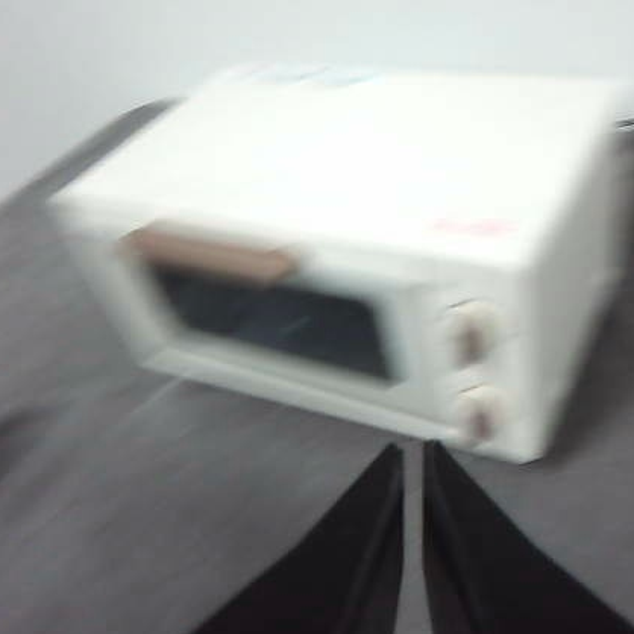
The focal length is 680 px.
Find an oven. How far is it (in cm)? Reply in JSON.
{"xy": [369, 243], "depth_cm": 40.0}
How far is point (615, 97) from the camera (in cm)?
47.2
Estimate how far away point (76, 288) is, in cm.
77.1
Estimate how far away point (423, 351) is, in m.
0.444
